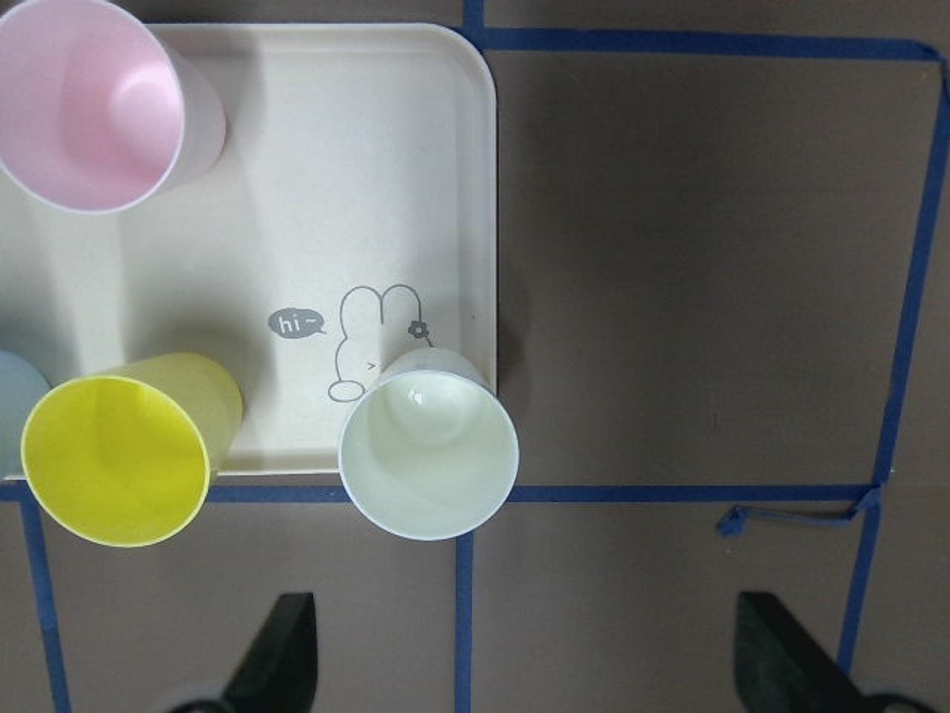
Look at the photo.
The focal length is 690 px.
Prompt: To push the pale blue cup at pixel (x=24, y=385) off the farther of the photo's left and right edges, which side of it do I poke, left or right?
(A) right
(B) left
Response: (B) left

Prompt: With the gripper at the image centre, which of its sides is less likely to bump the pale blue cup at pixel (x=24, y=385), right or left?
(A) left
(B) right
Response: (B) right

